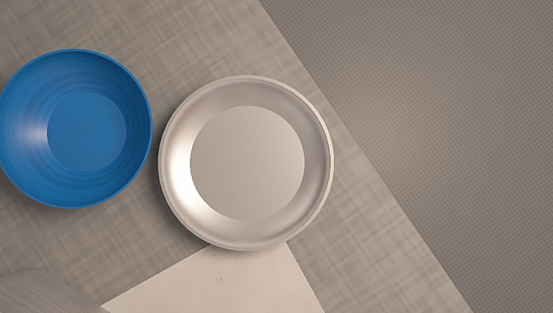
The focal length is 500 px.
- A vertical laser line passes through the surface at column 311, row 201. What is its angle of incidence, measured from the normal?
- 36°
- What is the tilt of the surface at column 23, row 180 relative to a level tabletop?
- 58°
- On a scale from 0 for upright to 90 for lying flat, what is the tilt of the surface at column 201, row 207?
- 66°
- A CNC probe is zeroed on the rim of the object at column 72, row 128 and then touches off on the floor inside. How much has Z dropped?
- 3 cm
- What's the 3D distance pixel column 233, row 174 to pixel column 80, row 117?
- 14 cm
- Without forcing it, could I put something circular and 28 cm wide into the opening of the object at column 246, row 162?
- no
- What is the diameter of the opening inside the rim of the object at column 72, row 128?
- 13 cm
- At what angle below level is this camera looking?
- 88°
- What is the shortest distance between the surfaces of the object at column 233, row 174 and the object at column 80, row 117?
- 1 cm
